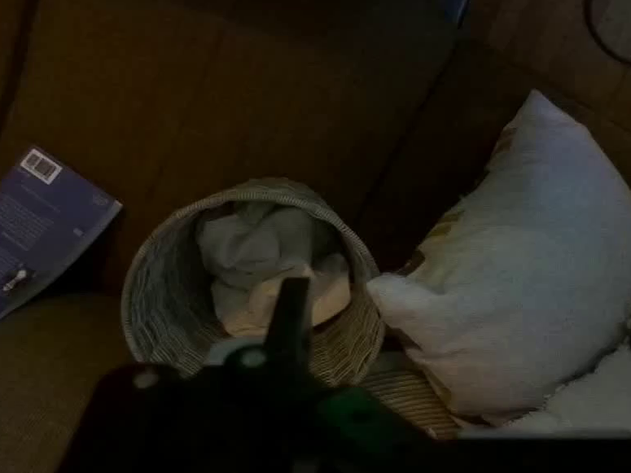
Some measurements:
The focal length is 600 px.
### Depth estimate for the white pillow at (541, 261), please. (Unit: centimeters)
It's roughly 65 centimeters from the lens.

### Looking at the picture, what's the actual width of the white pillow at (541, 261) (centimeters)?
About 24 centimeters, judging by the image.

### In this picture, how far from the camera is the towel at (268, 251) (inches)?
About 31 inches.

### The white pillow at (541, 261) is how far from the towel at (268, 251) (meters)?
About 0.34 meters, straight-line.

